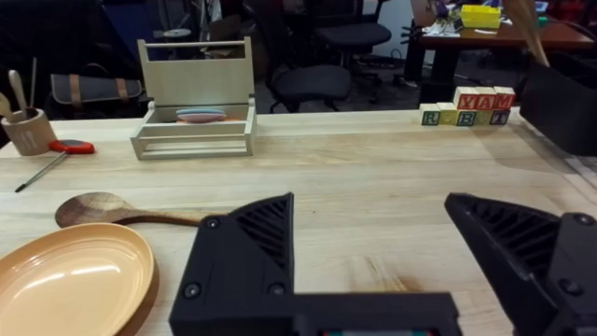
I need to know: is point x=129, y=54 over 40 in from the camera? Yes.
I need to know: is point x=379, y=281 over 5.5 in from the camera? Yes.
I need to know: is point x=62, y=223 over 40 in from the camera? No.
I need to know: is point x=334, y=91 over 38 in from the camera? Yes.
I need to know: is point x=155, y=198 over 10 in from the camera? Yes.
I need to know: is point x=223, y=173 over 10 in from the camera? Yes.
